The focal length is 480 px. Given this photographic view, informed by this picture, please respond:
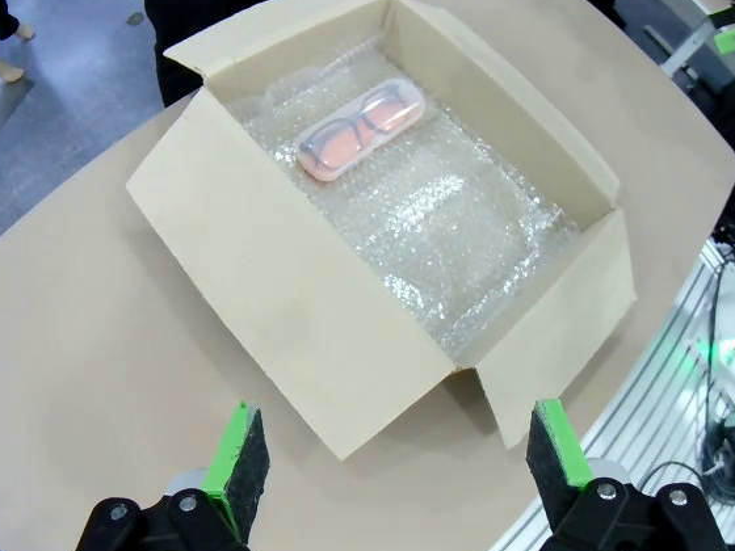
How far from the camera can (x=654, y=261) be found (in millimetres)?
558

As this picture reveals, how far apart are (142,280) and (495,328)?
34.3 cm

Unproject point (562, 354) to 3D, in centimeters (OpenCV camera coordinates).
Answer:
(18.5, 7.5, 42.2)

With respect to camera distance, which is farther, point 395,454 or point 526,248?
point 526,248

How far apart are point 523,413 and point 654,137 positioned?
1.717 feet

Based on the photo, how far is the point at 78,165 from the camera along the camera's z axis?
1.395m

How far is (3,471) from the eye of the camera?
347 mm

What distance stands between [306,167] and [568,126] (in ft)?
0.991

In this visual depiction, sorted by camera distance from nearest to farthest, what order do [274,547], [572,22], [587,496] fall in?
[587,496], [274,547], [572,22]

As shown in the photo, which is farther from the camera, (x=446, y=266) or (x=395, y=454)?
(x=446, y=266)

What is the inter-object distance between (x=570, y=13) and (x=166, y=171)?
0.720m

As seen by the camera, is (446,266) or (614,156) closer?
(446,266)

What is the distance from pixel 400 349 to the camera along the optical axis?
0.370m

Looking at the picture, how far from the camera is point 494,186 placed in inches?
20.90

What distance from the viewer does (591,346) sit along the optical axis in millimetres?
451

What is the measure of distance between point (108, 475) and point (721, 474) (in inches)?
35.67

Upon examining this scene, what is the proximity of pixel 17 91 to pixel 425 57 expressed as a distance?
1780mm

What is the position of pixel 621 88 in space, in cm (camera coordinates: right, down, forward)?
(41.3, -30.8, 66.0)

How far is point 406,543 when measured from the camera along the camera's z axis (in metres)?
0.403

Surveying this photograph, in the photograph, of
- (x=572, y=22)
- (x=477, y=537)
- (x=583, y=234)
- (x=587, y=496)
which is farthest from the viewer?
(x=572, y=22)

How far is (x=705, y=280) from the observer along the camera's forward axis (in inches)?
29.15

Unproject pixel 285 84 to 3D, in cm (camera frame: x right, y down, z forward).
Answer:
(-9.2, -21.3, 49.8)

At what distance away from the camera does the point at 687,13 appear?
2291 millimetres
